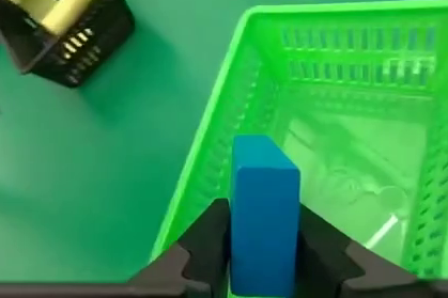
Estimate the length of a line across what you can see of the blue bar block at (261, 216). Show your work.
True size ~ 1.5 cm
Edge pixels: (231, 216), (298, 216)
Apparent size = 298 - 231 = 67 px
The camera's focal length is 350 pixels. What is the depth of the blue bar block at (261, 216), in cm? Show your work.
Depth = focal length * true size / apparent size = 350 * 1.5 / 67 = 7.8 cm
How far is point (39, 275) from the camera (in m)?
0.260
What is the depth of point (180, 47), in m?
0.284
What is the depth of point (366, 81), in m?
0.188
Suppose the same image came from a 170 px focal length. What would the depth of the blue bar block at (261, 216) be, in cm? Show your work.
Depth = focal length * true size / apparent size = 170 * 1.5 / 67 = 3.8 cm
